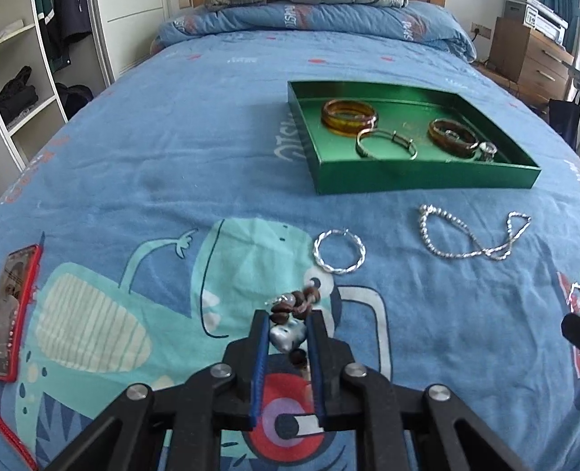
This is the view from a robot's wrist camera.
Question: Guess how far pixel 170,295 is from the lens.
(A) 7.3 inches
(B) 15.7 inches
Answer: (A)

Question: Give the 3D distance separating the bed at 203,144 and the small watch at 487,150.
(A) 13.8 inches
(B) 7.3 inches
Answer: (A)

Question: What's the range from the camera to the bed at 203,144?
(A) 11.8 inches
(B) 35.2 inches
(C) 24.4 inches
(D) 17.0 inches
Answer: (A)

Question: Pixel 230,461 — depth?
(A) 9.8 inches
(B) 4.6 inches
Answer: (B)

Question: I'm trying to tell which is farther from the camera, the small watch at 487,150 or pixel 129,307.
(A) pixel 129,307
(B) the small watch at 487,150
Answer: (B)

